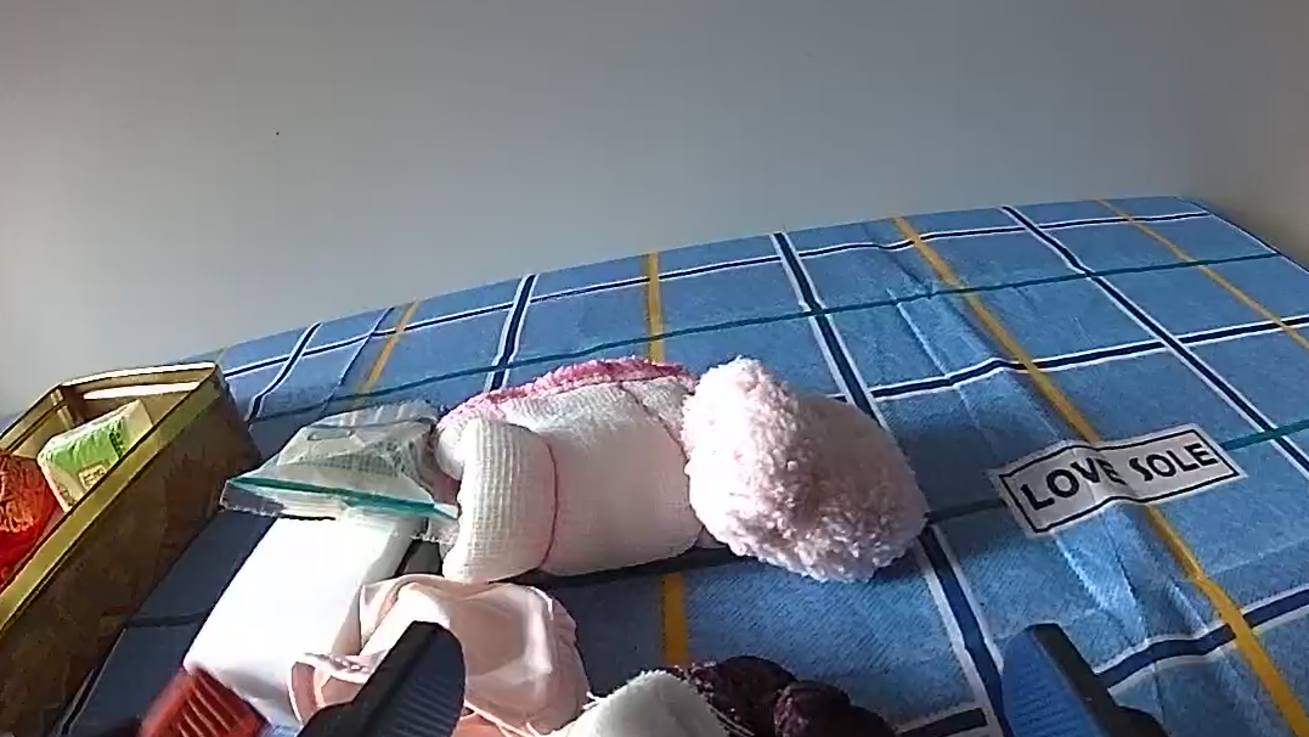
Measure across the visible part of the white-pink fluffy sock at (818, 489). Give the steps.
Real size ≈ 7.6 cm
Edge pixels: (682, 427), (917, 535)
Size in pixels = √((917 - 682)² + (535 - 427)²) = 259 px
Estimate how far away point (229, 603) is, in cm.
19.2
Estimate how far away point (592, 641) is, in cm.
20.4
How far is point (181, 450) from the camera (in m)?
0.263
